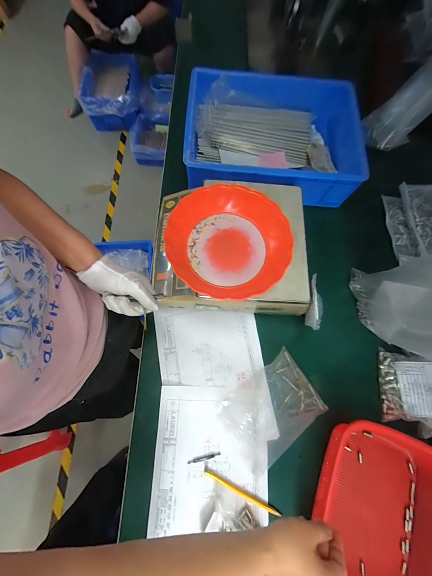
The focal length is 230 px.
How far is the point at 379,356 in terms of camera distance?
1.622 feet

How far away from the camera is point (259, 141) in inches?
22.76

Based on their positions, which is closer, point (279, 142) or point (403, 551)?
point (403, 551)

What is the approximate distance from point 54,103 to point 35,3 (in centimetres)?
41.1

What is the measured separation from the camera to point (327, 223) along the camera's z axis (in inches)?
24.24

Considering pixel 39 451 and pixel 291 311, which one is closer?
pixel 291 311

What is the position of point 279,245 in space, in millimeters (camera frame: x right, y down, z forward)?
(109, -74, 405)

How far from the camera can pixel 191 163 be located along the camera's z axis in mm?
478

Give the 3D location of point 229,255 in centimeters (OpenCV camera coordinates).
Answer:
(2.6, -6.0, 43.3)

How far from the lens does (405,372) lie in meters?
0.457

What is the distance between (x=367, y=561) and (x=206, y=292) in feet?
1.706

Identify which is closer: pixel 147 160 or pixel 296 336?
pixel 296 336

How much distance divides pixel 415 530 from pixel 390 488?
0.198 feet

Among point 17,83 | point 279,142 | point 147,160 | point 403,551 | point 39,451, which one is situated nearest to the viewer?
point 403,551

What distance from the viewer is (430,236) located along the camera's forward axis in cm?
50.3

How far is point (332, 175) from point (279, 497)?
2.060 ft

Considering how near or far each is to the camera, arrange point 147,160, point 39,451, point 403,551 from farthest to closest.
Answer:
point 147,160, point 39,451, point 403,551

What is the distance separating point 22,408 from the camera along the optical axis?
0.921 ft

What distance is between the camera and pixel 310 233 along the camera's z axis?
2.153 ft

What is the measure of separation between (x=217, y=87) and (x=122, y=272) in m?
0.495

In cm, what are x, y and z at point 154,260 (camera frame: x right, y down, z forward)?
(-13.1, -5.9, 49.4)

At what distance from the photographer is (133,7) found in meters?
0.935

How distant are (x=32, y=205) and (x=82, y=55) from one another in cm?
131.2
